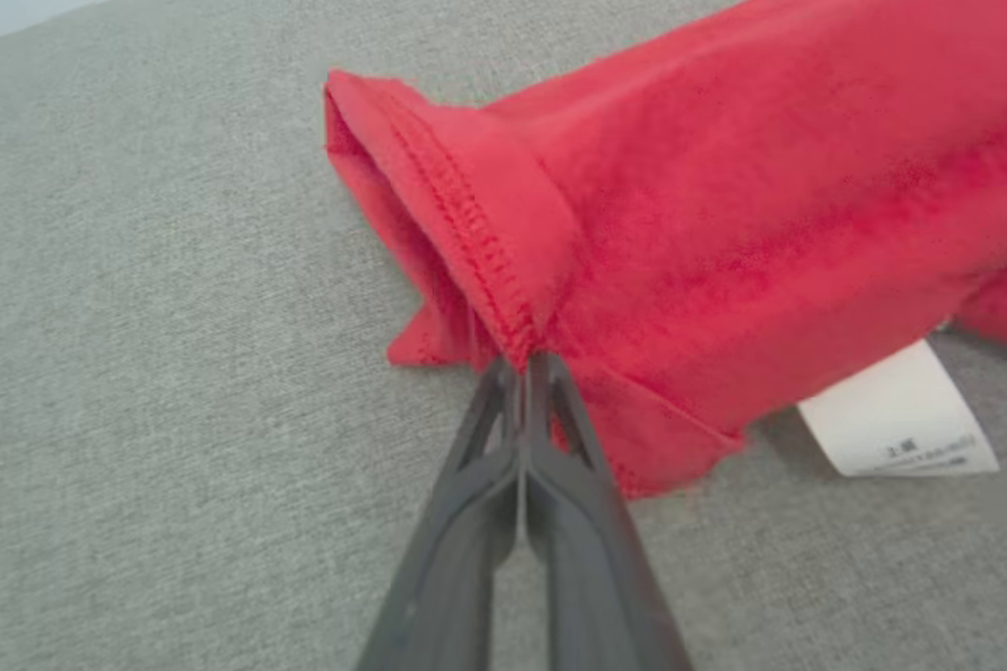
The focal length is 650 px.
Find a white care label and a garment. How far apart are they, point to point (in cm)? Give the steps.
White care label: pixel (898, 415), depth ≈ 12.1 cm
Garment: pixel (859, 138), depth ≈ 12.3 cm
Gap across the image ≈ 5.3 cm
Depth gap = 12.3 - 12.1 = 0.2 cm
Straight-line distance = √(gap across the image² + depth gap²) = √(5.3² + 0.2²) = 5.3 cm
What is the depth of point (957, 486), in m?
0.13
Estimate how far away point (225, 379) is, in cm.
15.7
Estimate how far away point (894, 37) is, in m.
0.13
